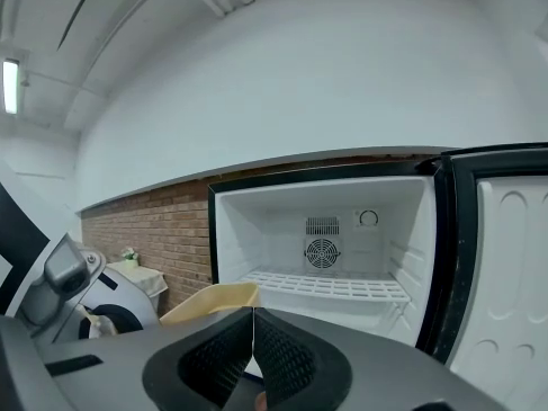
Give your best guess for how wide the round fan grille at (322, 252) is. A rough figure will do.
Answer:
8 cm
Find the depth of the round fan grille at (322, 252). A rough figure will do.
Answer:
44 cm
